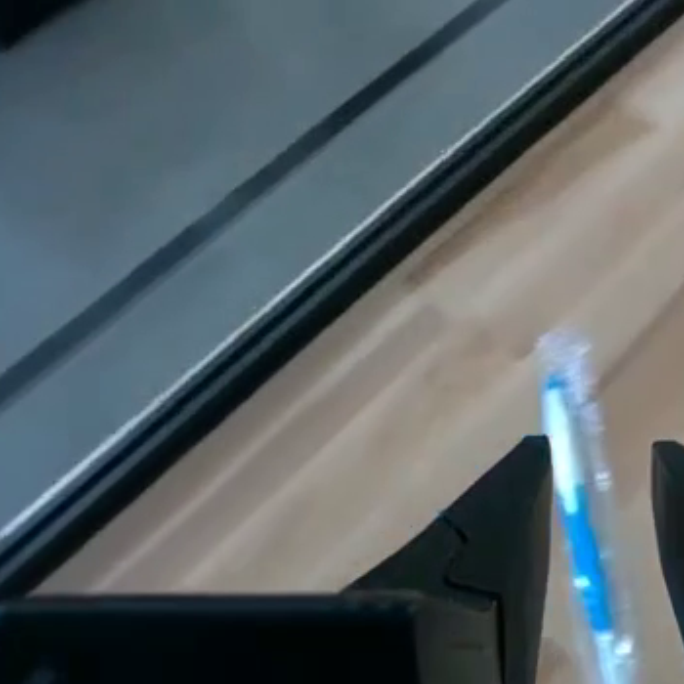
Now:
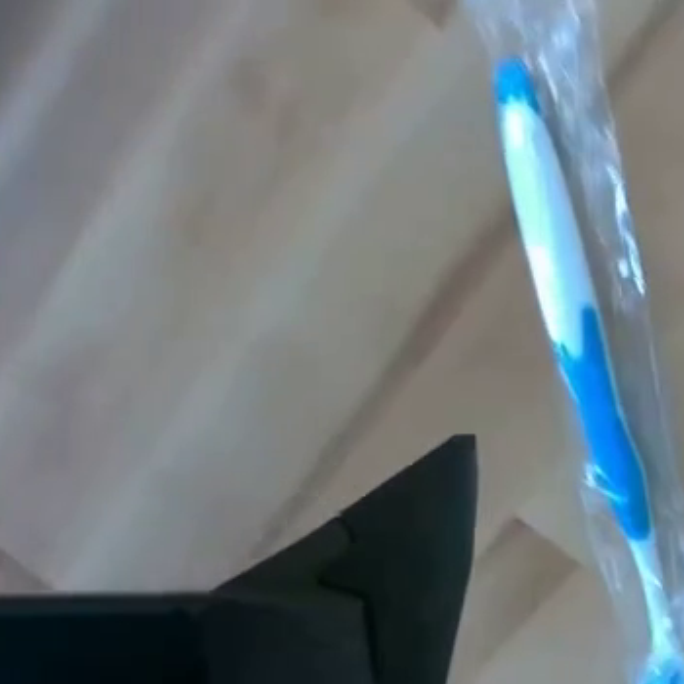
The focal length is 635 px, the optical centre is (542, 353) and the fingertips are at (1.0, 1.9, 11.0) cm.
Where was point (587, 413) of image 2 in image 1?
[576, 547]
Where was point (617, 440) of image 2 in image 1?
[593, 570]
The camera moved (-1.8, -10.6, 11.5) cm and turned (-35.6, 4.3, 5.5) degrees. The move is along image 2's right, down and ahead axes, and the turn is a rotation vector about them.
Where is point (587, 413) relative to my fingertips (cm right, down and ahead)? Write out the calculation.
Match in image 1: (576, 547)
Lens distortion: small
Corrected for the turn = (576, 547) rotated by (35.6, -4.3, -5.5) degrees = (526, 138)
Parallax in y = 138 − 413 = -275 px
Pixels from centre = 138 − 353 = -215 px
Depth = (focal length × move down − pixels from centre × move ahead) ÷ parallax = (635 × (-10.6) − (-215) × 11.5) ÷ (-275) = (-6731 − (-2472.5)) ÷ (-275) = -4258.5 ÷ (-275) = 15.5 cm
Right of the camera = (x − centre x) × depth ÷ focal length = (587 − 542) × 15.5 ÷ 635 = 1.1 cm
Down from the camera = (y − centre y) × depth ÷ focal length = (413 − 353) × 15.5 ÷ 635 = 1.5 cm
From the fingertips = (right, down, depth) − fingertips = (1.1, 1.5, 15.5) − (1.0, 1.9, 11.0) = (0.1, -0.4, 4.5) cm
Between the fingers? no
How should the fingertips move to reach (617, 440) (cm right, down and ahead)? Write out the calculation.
Match in image 1: (593, 570)
Lens distortion: small
Corrected for the turn = (593, 570) rotated by (35.6, -4.3, -5.5) degrees = (544, 159)
Parallax in y = 159 − 440 = -281 px
Pixels from centre = 159 − 353 = -194 px
Depth = (focal length × move down − pixels from centre × move ahead) ÷ parallax = (635 × (-10.6) − (-194) × 11.5) ÷ (-281) = (-6731 − (-2231)) ÷ (-281) = -4500 ÷ (-281) = 16.0 cm
Right of the camera = (x − centre x) × depth ÷ focal length = (617 − 542) × 16.0 ÷ 635 = 1.9 cm
Down from the camera = (y − centre y) × depth ÷ focal length = (440 − 353) × 16.0 ÷ 635 = 2.2 cm
From the fingertips = (right, down, depth) − fingertips = (1.9, 2.2, 16.0) − (1.0, 1.9, 11.0) = (0.9, 0.3, 5.0) cm
Between the fingers? no
